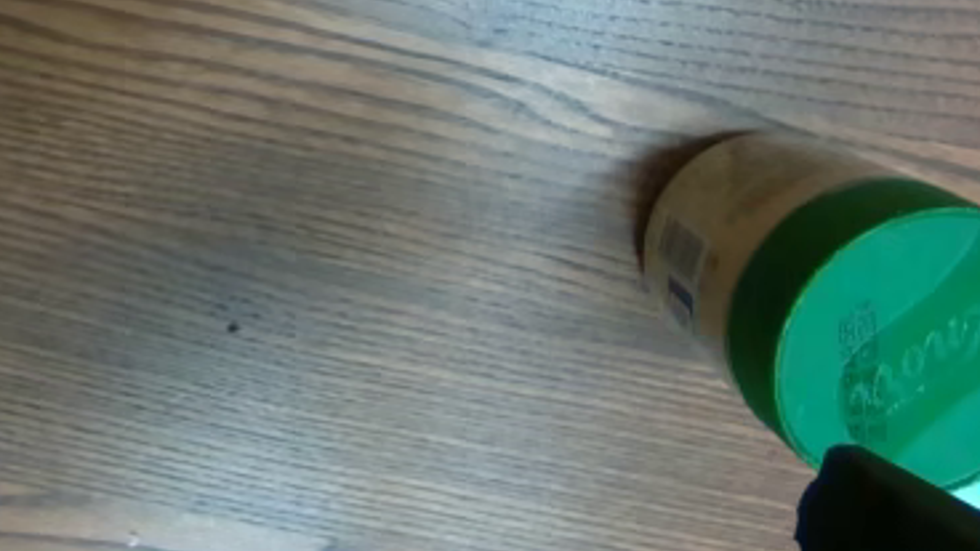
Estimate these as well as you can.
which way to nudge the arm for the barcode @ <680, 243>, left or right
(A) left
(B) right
(B) right
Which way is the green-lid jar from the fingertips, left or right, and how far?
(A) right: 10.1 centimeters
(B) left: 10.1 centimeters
(A) right: 10.1 centimeters
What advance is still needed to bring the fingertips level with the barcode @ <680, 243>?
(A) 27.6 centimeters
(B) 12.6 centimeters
(B) 12.6 centimeters
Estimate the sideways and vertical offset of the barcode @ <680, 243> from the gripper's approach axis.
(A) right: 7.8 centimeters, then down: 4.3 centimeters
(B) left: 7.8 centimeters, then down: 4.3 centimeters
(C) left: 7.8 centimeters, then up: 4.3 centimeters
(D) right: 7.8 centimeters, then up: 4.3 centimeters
(A) right: 7.8 centimeters, then down: 4.3 centimeters
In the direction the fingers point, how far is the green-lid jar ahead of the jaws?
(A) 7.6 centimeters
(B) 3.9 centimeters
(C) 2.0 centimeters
(A) 7.6 centimeters
